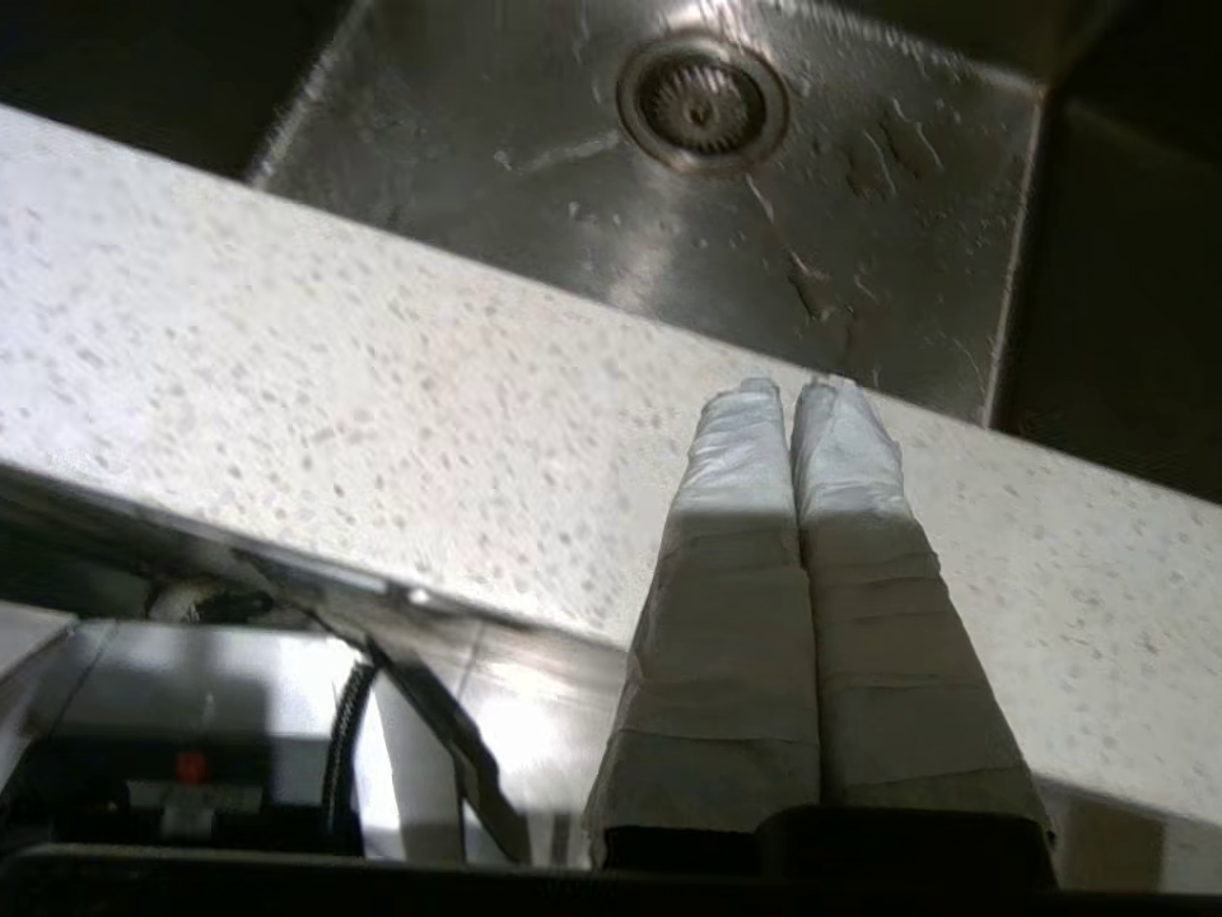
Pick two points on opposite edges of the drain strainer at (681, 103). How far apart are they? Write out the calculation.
Physical size ≈ 11.5 cm
Edge pixels: (619, 103), (784, 103)
Apparent size = 784 - 619 = 165 px
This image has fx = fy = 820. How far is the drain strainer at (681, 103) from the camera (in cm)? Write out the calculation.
Distance from the camera = focal length * physical size / apparent size = 820 * 11.5 / 165 = 57.2 cm
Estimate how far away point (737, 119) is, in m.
0.56
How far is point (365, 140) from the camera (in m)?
0.52
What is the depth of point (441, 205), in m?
0.51
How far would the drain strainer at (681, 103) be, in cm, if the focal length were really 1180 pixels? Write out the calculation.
Distance from the camera = focal length * physical size / apparent size = 1180 * 11.5 / 165 = 82.2 cm
